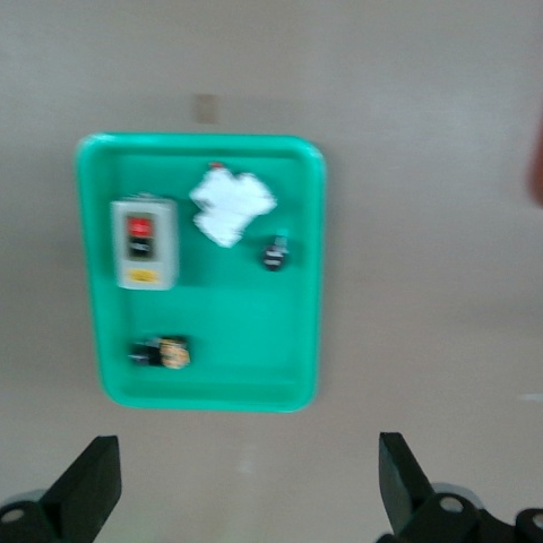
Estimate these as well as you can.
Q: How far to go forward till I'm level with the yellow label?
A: Still 31.9cm.
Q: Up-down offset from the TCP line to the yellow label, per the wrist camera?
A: Estimate: 3.4cm up.
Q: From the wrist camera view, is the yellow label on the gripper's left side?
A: yep
